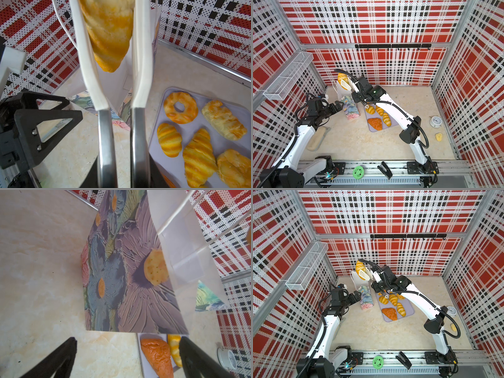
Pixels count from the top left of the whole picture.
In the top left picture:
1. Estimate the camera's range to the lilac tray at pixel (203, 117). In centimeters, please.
37.0 centimeters
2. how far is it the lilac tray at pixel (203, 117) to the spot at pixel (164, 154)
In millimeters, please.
173 millimeters
